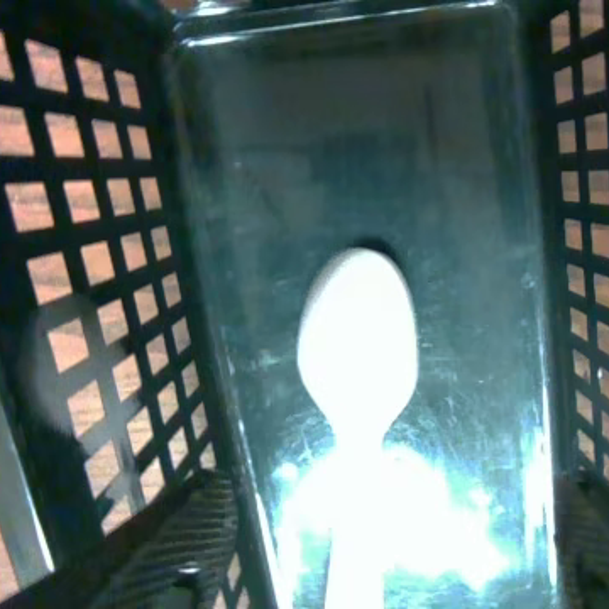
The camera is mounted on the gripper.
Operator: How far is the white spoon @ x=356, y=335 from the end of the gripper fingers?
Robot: 59 millimeters.
